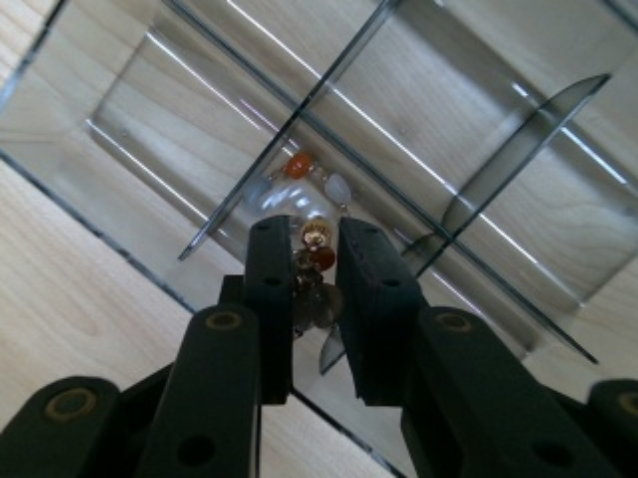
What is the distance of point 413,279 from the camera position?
0.082 m

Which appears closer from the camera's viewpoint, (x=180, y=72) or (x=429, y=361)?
(x=429, y=361)

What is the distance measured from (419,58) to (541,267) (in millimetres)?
84

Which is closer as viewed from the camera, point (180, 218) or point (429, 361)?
point (429, 361)

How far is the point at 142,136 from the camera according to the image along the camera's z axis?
150 mm

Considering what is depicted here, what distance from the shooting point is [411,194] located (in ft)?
0.497

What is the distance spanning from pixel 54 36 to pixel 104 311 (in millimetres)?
102

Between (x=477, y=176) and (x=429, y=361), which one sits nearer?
(x=429, y=361)

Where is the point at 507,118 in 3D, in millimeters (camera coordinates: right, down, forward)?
(61, -39, 147)

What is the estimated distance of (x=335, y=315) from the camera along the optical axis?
3.82 inches

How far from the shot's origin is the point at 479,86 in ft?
0.474

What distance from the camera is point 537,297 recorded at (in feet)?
0.530

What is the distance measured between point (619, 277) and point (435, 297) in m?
0.062

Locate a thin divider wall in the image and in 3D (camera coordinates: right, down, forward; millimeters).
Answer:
(264,160), at (-19, -28, 151)

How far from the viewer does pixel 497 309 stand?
0.535 ft

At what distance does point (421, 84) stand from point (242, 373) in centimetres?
11.8

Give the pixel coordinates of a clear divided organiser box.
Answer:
[104,140]

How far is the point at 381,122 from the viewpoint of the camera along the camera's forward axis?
0.482ft

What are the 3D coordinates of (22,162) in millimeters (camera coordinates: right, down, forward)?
(-81, -21, 111)
